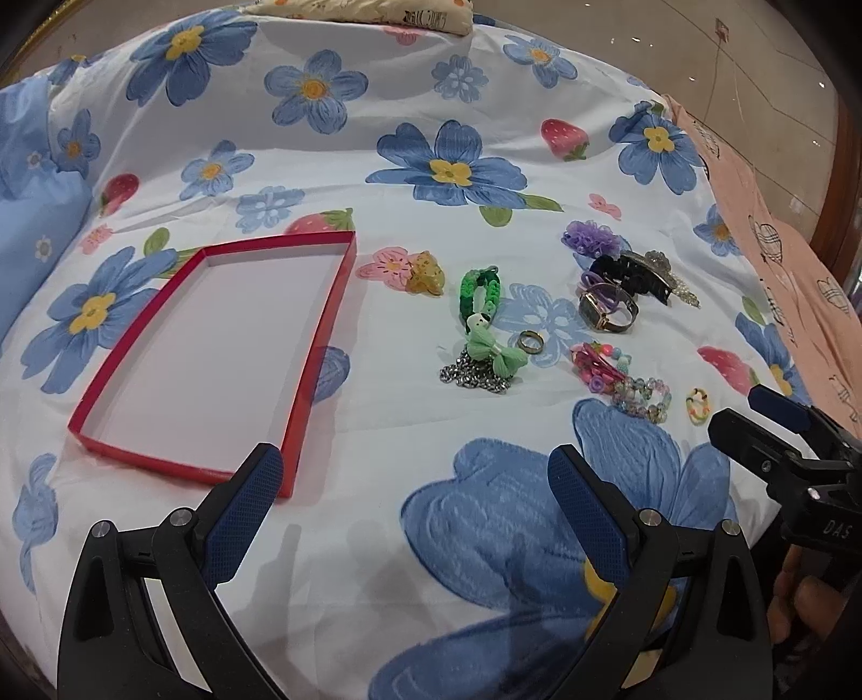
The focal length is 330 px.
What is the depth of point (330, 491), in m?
0.165
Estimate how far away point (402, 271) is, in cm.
33.0
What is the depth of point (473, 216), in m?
0.407
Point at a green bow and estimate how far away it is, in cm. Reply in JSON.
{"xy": [483, 346], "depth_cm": 23.1}
